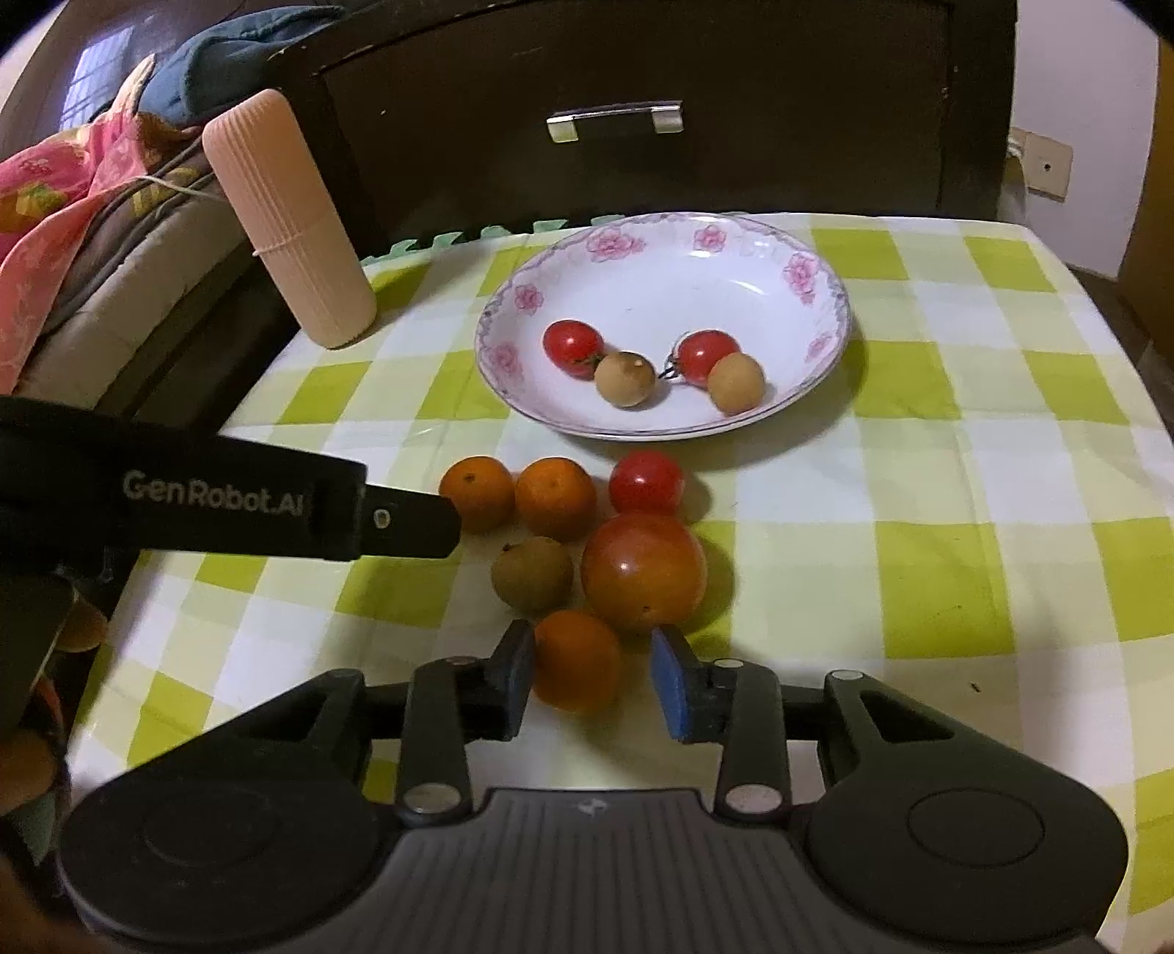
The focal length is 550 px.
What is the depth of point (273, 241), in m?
0.260
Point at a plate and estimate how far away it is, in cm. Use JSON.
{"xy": [646, 279], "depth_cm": 29.5}
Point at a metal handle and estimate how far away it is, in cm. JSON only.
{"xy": [625, 117], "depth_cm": 28.4}
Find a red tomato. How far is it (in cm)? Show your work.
Position in the image: (646, 481)
Opposite edges: (610, 479), (684, 484)
Span in the image = sqrt((684 - 610)**2 + (484 - 479)**2) = 74 px
Physical span ~ 2.7 cm
Distance from the camera = focal length * physical span / span in the image = 550 * 2.7 / 74 = 20.1 cm
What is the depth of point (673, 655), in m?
0.113
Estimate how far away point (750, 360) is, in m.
0.206
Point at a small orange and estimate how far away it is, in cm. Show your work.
Position in the image: (556, 492)
Opposite edges: (516, 500), (596, 500)
Span in the image = 596 - 516 = 80 px
Physical span ~ 3.1 cm
Distance from the camera = focal length * physical span / span in the image = 550 * 3.1 / 80 = 21.3 cm
